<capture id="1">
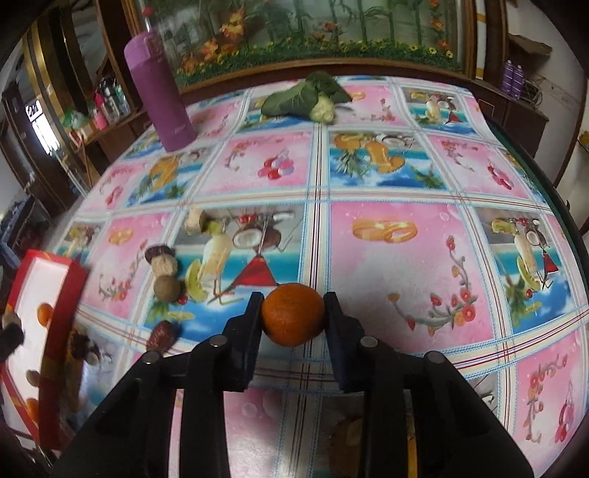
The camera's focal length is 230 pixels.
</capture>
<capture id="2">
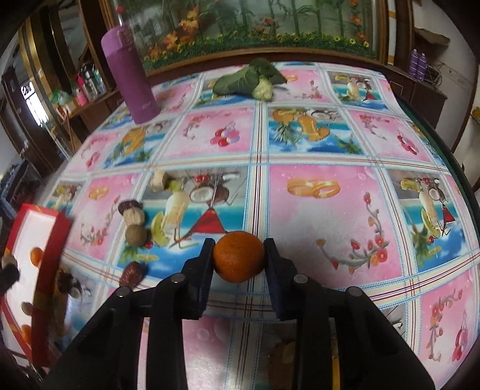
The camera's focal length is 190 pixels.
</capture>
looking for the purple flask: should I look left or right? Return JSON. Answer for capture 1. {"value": "left"}
